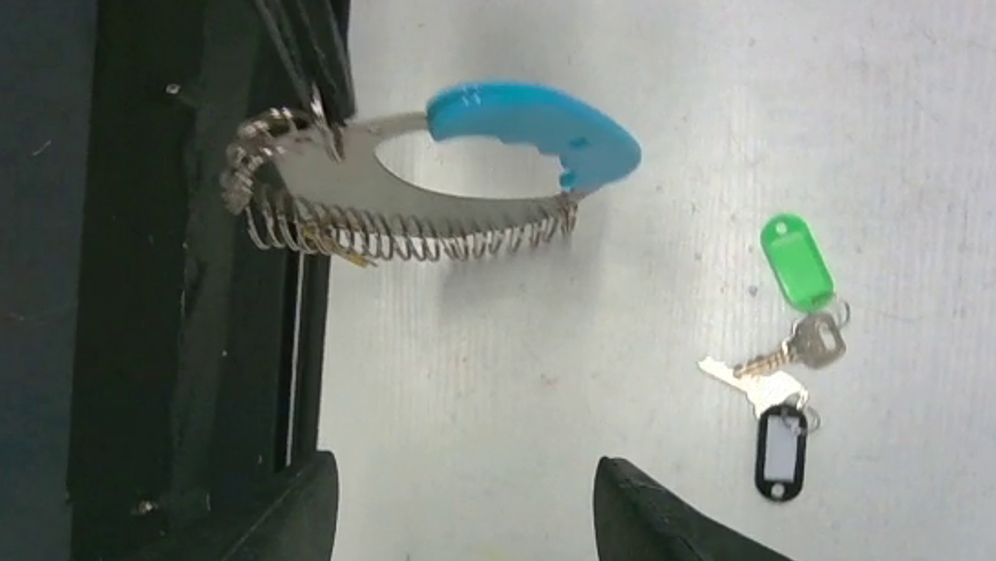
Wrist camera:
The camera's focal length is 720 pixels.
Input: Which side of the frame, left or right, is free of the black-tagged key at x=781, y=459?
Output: Left
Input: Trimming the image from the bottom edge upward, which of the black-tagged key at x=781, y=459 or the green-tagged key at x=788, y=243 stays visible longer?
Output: The green-tagged key
